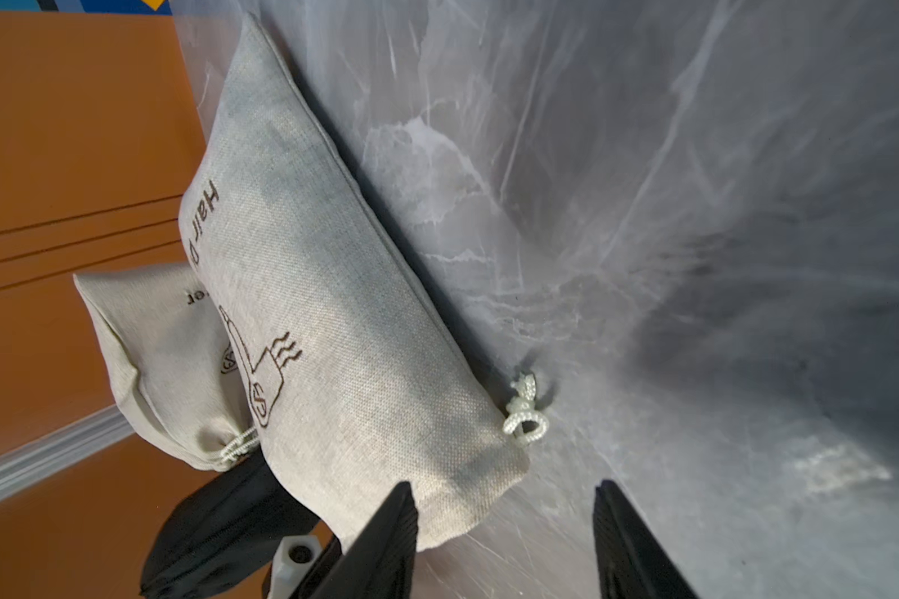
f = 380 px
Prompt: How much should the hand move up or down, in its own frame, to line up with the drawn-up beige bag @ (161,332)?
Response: down: 4.7 inches

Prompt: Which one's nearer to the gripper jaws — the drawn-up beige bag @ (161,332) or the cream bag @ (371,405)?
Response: the cream bag

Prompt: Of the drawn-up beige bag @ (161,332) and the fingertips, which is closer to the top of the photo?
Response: the drawn-up beige bag @ (161,332)

